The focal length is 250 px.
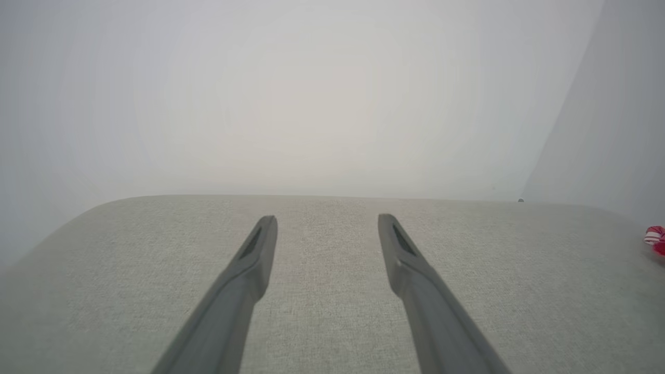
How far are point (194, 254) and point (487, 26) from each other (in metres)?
0.695

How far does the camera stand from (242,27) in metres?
0.473

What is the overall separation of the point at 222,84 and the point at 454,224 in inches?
20.36

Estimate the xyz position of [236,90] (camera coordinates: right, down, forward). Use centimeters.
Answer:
(-20.1, -22.7, 52.7)

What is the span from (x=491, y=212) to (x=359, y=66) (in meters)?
0.387

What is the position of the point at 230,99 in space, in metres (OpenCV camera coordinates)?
(-0.216, -0.210, 0.534)

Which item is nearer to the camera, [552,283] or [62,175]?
[552,283]

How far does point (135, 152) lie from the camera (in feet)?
1.838

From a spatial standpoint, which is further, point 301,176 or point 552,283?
point 301,176

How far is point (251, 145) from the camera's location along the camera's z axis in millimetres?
585

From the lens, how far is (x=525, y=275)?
29.8cm

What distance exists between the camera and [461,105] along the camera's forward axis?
1.953 ft

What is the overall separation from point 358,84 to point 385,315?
474 millimetres

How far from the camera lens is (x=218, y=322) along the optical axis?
6.3cm

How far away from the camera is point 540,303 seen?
0.862 feet

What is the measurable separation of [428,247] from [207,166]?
51.6cm

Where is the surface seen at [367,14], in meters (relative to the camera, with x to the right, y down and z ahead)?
(0.068, -0.363, 0.488)

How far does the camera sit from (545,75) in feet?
1.913

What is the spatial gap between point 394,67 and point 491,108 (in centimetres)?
27.1

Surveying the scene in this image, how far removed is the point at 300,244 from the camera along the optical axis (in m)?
0.320

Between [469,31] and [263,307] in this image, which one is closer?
[263,307]
